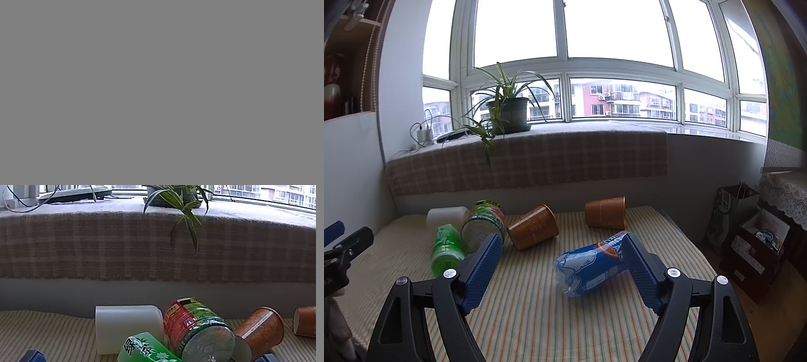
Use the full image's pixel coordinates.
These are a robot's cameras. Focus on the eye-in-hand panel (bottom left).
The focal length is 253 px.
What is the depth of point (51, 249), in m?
0.46
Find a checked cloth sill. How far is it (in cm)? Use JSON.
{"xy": [162, 248], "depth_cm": 46.5}
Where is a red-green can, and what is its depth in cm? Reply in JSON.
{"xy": [197, 335], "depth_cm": 30.0}
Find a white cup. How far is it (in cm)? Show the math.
Pixel: (127, 326)
Edge pixels: (94, 330), (163, 329)
Size in the image = √((163 - 94)² + (330 - 329)²) = 69 px
Physical size ≈ 9.4 cm
Distance = focal length × physical size / size in the image = 253 × 9.4 / 69 = 34.5 cm
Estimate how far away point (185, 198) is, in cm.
43.4
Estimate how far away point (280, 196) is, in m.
1.17
